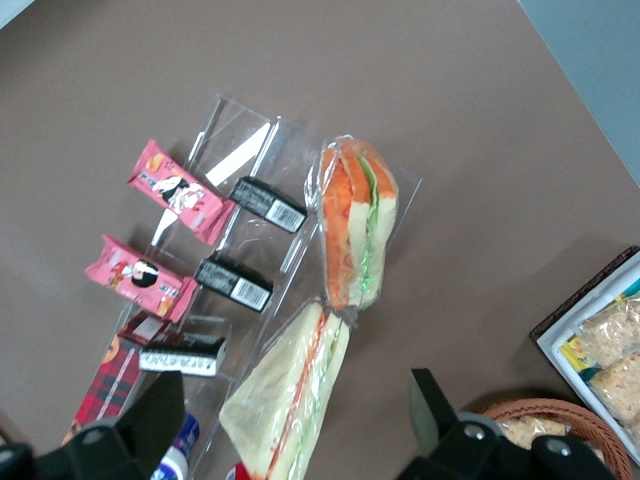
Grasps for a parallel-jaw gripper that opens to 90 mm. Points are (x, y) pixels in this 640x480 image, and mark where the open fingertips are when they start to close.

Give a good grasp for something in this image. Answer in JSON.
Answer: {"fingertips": [[168, 214], [203, 170]]}

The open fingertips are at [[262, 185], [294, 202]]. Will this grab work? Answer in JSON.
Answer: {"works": false, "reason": "too_narrow"}

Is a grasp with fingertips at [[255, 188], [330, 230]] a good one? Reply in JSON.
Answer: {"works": false, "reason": "finger_hits_object"}

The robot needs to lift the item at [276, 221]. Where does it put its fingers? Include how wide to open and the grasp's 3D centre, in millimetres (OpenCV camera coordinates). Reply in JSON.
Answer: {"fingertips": [[259, 226], [283, 183]], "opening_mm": 50, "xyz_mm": [-54, -36, 393]}

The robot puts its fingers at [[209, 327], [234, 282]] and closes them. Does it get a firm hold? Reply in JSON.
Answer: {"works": false, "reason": "finger_hits_object"}

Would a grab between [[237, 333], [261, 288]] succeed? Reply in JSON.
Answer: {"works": false, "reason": "finger_hits_object"}

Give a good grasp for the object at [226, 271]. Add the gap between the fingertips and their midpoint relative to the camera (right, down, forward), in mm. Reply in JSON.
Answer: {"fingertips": [[202, 256], [273, 301]], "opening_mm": 87, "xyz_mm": [-89, 40, 399]}

